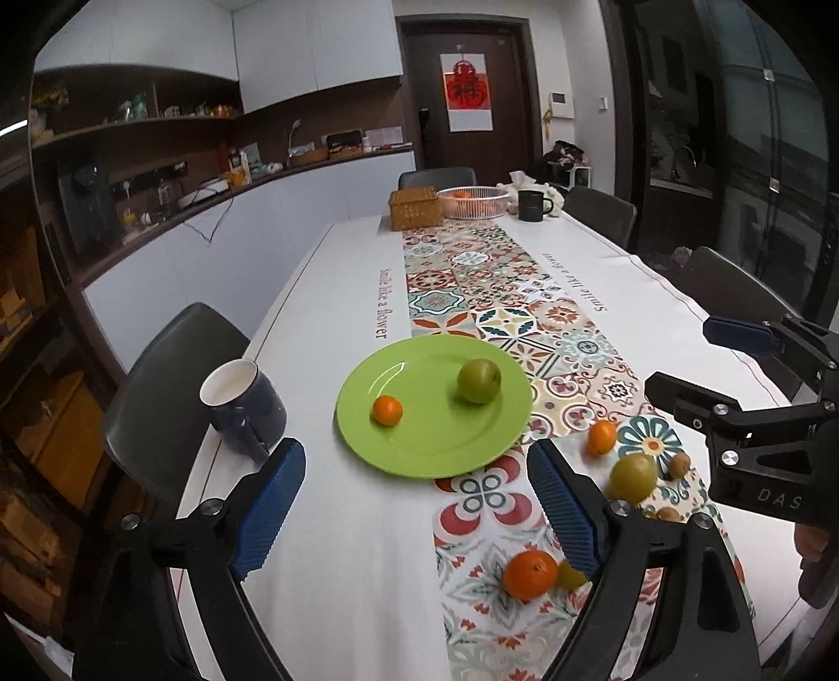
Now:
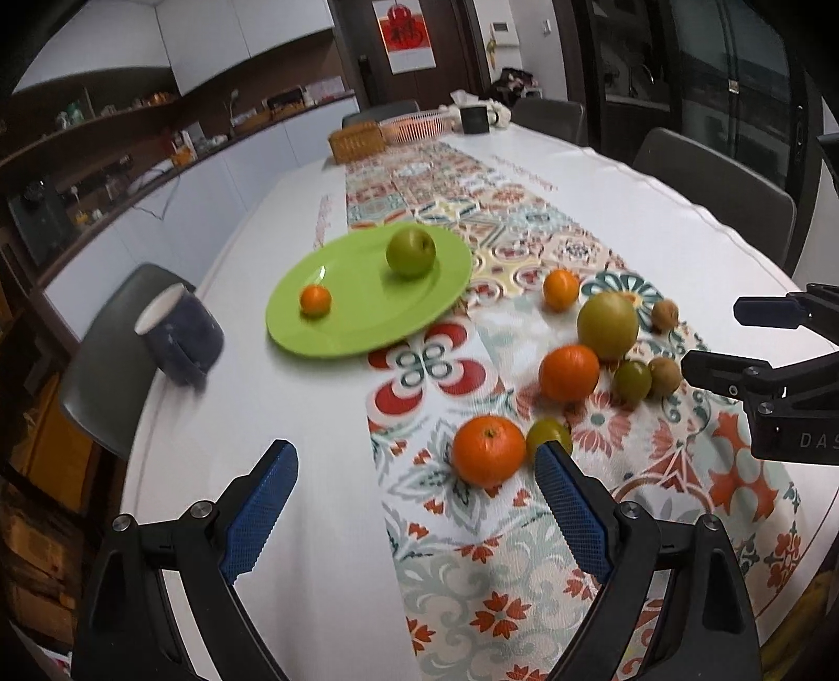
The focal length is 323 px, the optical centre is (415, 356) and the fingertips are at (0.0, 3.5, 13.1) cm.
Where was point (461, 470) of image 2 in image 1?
[510, 588]
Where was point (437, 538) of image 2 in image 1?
[481, 631]
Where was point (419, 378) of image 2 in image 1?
[478, 505]
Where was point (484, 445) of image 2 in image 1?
[530, 575]
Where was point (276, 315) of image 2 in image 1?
[347, 415]
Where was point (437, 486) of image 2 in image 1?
[486, 594]
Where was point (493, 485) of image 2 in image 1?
[529, 599]
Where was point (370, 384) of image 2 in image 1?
[437, 504]
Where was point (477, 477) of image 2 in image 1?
[521, 594]
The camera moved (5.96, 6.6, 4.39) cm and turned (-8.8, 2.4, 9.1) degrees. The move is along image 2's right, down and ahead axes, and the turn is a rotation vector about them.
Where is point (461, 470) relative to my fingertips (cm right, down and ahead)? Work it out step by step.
Same point in image 1: (510, 588)
Lens distortion: too large to triangulate
Depth ~ 16.5 cm
Right of the camera ~ 2.4 cm
Down from the camera ~ 6.1 cm
From the fingertips = (right, down, depth) - fingertips = (2.4, 6.1, 16.5) - (0.0, 3.5, 13.1) = (2.4, 2.6, 3.4) cm
If I closed now, would that point be between the fingertips? no
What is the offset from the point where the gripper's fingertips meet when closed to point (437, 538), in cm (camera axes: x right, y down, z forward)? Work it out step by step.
Same point in image 1: (481, 631)
Lens distortion: too large to triangulate
Depth ~ 16.1 cm
Right of the camera ~ 1.2 cm
Down from the camera ~ 10.2 cm
From the fingertips = (right, down, depth) - fingertips = (1.2, 10.2, 16.1) - (0.0, 3.5, 13.1) = (1.2, 6.7, 3.0) cm
If I closed now, would that point be between the fingertips? no
